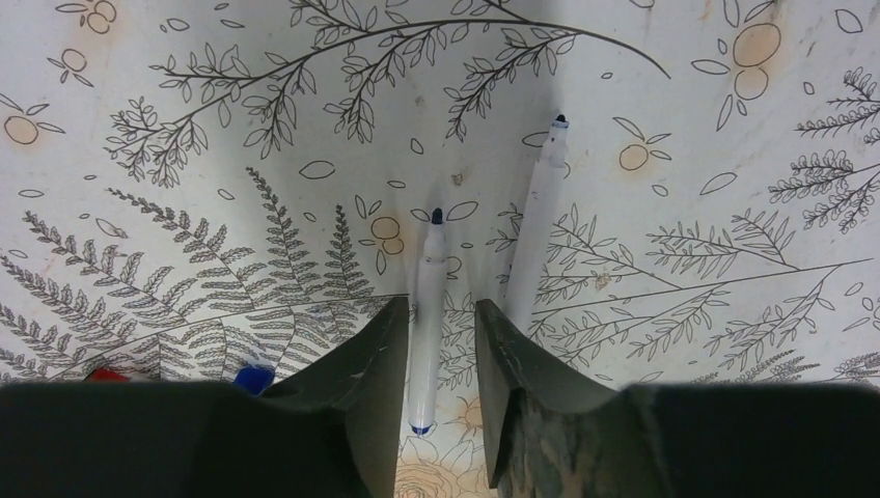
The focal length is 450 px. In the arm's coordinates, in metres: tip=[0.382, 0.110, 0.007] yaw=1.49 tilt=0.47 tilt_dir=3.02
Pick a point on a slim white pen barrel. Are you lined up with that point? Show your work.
Slim white pen barrel: at (539, 212)
Spot straight below the gripper: (441, 307)
Gap right in the picture ≈ 0.031 m
Gap up in the picture ≈ 0.033 m
Picture right, in the arm's axes = (cos(yaw), sin(yaw)) = (cos(1.49), sin(1.49)) = (0.081, 0.997)
Picture up, in the arm's axes = (-sin(yaw), cos(yaw)) = (-0.997, 0.081)
Move = gap right * picture right + gap up * picture up = 0.031 * (0.081, 0.997) + 0.033 * (-0.997, 0.081) = (-0.030, 0.034) m
Goal = tip + move = (0.382, 0.110) + (-0.030, 0.034) = (0.352, 0.144) m
Distance to move = sqrt((-0.030)^2 + 0.034^2) = 0.045 m
Lined up (within 0.02 m)? 0.045 >= 0.02, so no
